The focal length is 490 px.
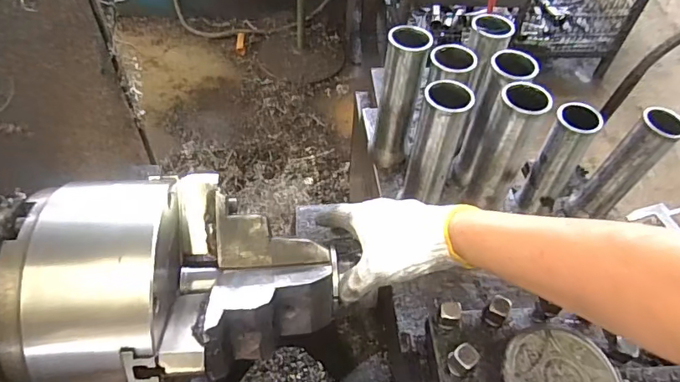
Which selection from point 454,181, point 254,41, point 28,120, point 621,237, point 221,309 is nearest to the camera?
point 621,237

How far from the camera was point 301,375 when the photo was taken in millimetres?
1158

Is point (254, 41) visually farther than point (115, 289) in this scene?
Yes

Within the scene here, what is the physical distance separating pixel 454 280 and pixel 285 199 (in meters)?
0.757

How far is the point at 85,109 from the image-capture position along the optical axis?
2.275ft

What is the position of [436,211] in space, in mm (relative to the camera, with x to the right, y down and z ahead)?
(80, 17, 405)

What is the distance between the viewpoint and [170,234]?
43.7cm

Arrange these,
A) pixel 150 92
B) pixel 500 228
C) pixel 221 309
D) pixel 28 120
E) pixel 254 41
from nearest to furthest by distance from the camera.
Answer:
pixel 500 228 → pixel 221 309 → pixel 28 120 → pixel 150 92 → pixel 254 41

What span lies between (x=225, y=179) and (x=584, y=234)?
4.867 feet

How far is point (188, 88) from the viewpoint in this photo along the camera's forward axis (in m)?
2.066

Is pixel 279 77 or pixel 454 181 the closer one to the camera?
pixel 454 181

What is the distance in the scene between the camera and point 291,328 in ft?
1.488

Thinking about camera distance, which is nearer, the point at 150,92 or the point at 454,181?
the point at 454,181

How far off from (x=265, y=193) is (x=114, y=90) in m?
0.795

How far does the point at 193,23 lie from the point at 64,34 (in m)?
1.772

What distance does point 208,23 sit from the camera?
2.285 metres

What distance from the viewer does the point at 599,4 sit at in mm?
2117

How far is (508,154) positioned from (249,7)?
81.00 inches

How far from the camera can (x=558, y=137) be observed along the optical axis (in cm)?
57.7

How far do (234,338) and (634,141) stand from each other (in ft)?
1.667

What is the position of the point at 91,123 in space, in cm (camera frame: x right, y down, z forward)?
(-36.4, -9.9, 71.5)

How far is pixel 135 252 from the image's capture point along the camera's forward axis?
38.4cm

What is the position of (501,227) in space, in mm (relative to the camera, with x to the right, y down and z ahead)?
(120, 27, 364)
